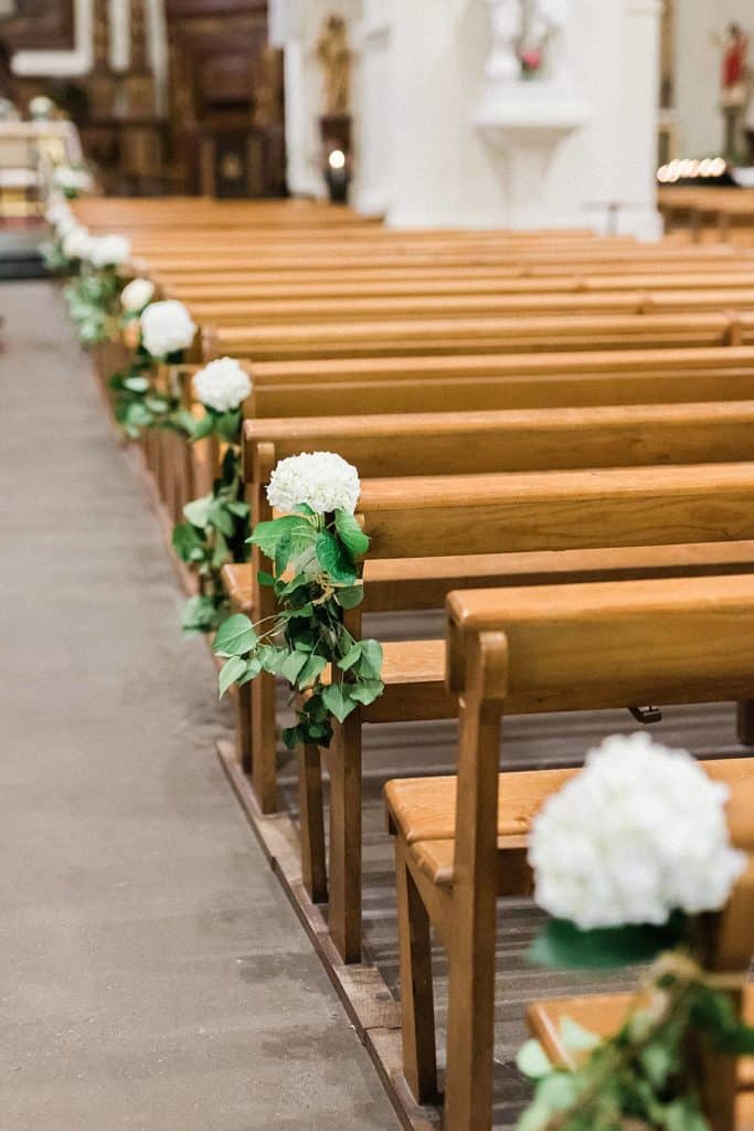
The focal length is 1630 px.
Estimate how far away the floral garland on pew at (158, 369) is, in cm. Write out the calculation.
Opposite edges: (157, 300), (150, 429)
True size: about 34.3 cm
Size in the image = sqrt((157 - 150)^2 + (429 - 300)^2) = 129 px
Depth = focal length * true size / size in the image = 1630 * 34.3 / 129 = 433.4 cm
